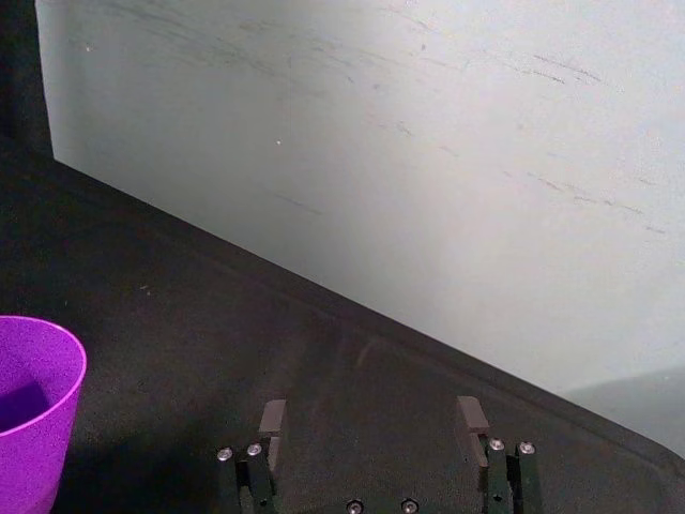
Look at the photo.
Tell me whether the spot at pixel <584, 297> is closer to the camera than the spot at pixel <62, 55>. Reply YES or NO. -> YES
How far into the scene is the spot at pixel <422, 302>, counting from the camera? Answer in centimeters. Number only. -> 74.5
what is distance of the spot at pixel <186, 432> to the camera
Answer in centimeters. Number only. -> 26.7
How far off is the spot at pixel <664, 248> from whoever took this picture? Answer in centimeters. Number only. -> 59.1
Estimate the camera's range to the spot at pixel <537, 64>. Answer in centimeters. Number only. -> 55.8
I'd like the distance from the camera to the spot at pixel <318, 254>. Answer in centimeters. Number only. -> 77.4
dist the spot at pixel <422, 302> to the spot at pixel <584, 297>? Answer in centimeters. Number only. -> 25.5
